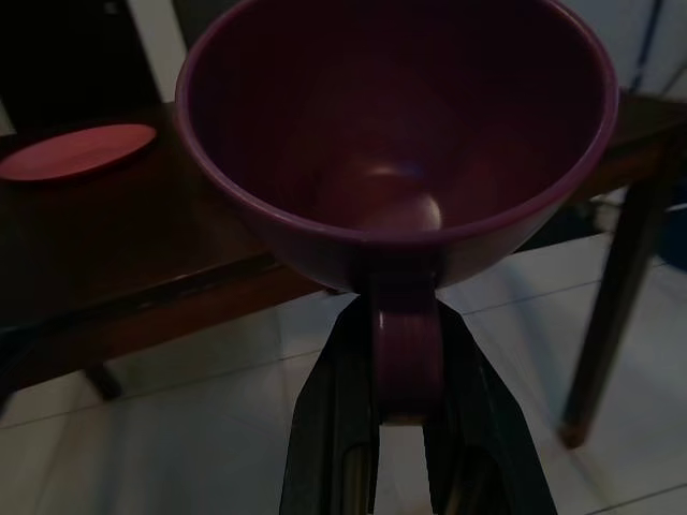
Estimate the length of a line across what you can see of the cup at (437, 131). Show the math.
Actual size ≈ 7.7 cm
Opposite edges: (275, 252), (582, 23)
Apparent size = √((582 - 275)² + (252 - 23)²) = 383 px
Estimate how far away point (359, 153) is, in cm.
15.8
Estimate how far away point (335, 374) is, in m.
0.077
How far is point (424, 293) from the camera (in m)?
0.077
